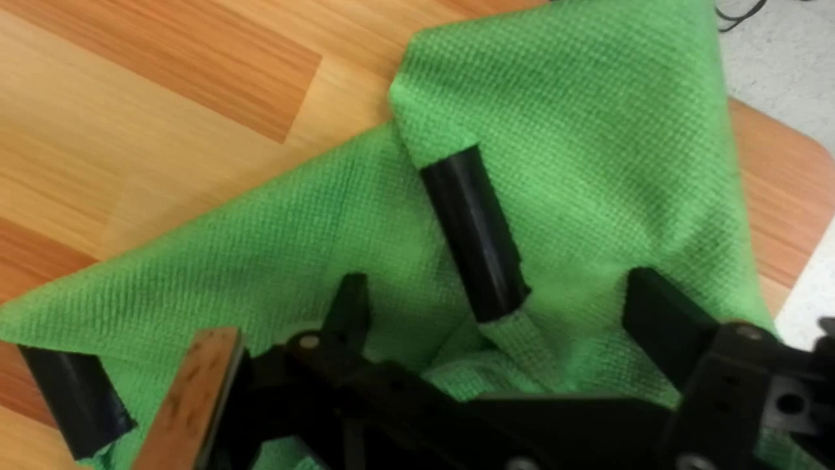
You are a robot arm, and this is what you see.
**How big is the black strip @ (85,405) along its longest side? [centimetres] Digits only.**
3.3

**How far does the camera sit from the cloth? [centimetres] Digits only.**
14.0

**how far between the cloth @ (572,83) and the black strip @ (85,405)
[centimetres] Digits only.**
18.0

